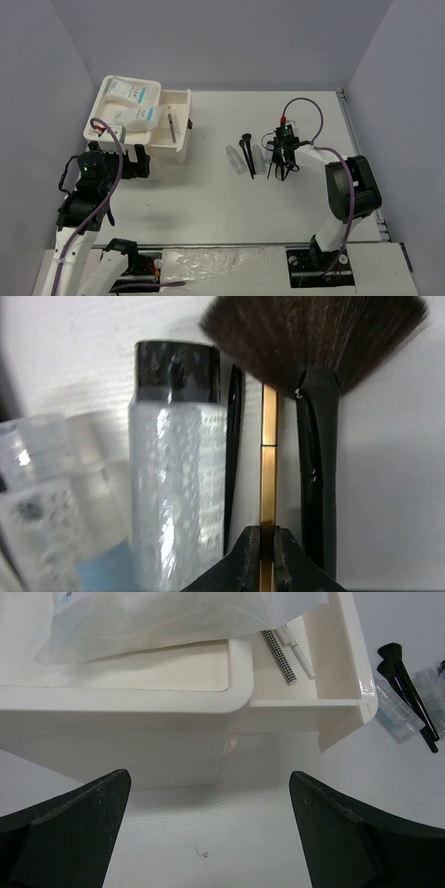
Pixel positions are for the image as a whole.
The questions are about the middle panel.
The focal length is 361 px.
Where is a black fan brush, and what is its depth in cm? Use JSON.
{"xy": [315, 332], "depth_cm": 12.5}
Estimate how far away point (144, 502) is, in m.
0.13
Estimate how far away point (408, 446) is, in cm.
14.2
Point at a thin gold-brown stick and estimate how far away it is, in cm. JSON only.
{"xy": [268, 440], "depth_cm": 13.7}
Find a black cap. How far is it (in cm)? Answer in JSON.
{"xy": [178, 372], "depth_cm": 11.4}
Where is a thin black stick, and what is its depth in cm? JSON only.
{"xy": [234, 440], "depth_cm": 13.9}
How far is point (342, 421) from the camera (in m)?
0.14
